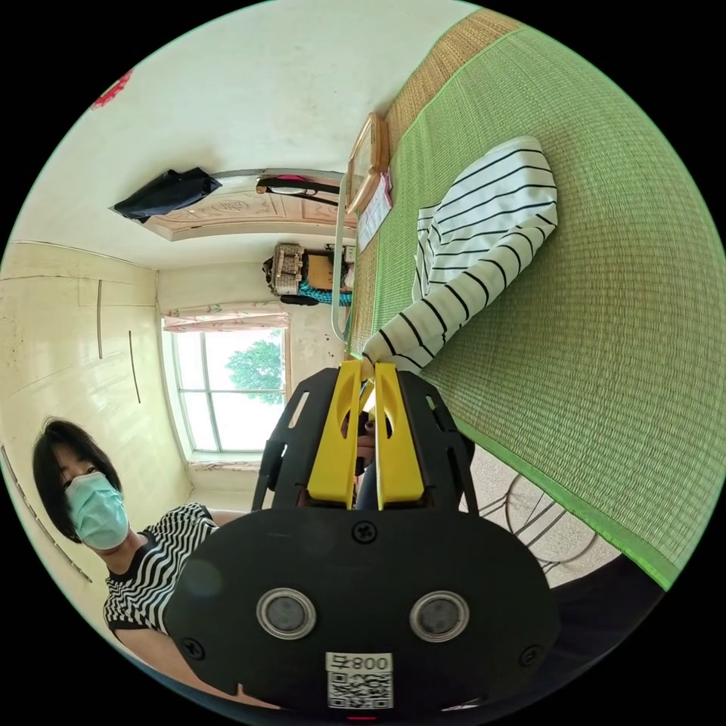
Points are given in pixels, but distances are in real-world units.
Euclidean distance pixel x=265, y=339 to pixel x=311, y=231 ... 193 centimetres
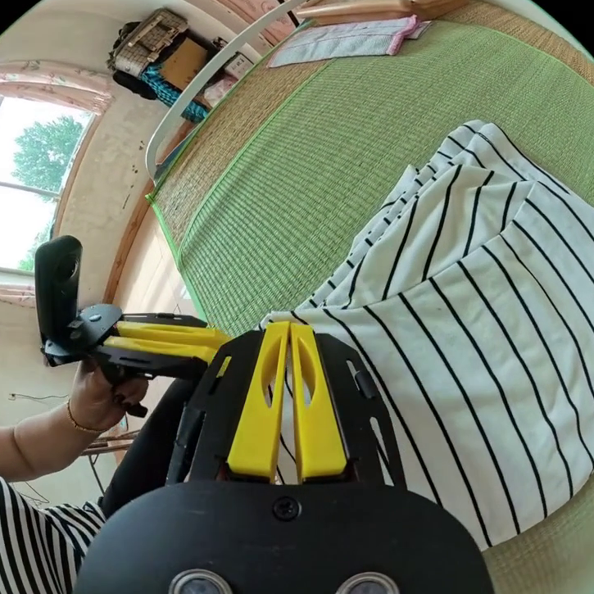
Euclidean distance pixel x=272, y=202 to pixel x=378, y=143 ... 16 centimetres
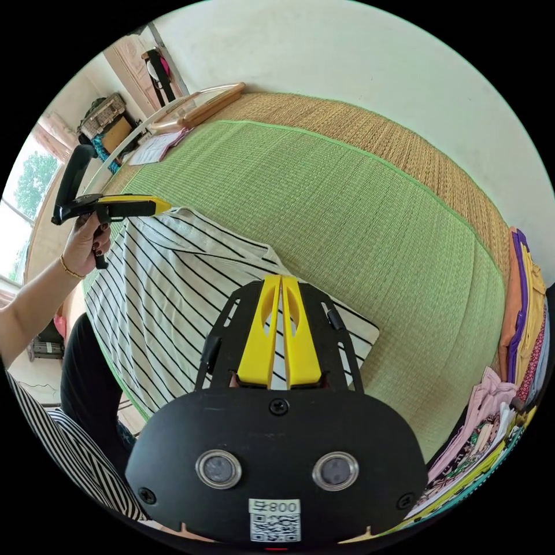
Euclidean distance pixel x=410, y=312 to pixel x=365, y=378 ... 13 centimetres
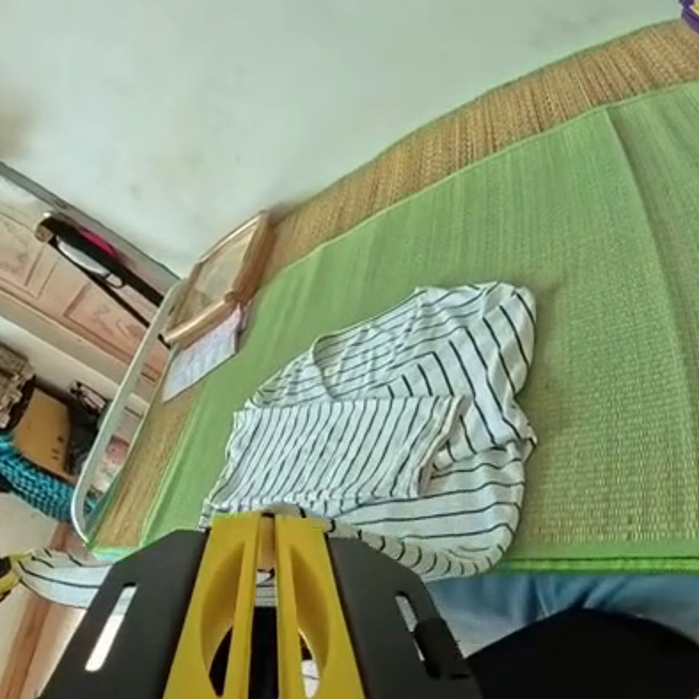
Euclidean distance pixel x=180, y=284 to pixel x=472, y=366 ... 129 centimetres
